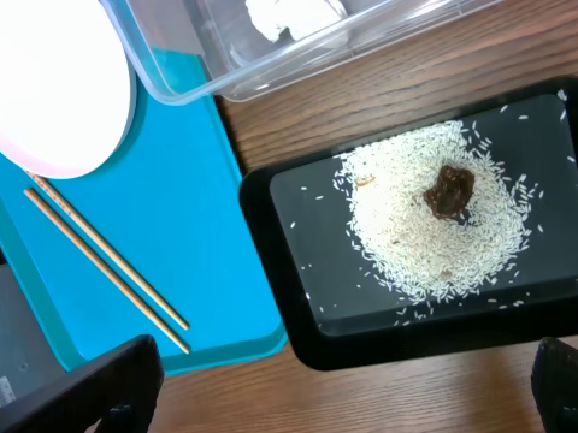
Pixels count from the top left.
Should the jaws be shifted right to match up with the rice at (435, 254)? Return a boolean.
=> True
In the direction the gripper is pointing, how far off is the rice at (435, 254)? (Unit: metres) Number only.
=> 0.218
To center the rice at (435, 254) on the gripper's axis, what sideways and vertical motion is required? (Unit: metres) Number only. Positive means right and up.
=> (0.076, -0.098)
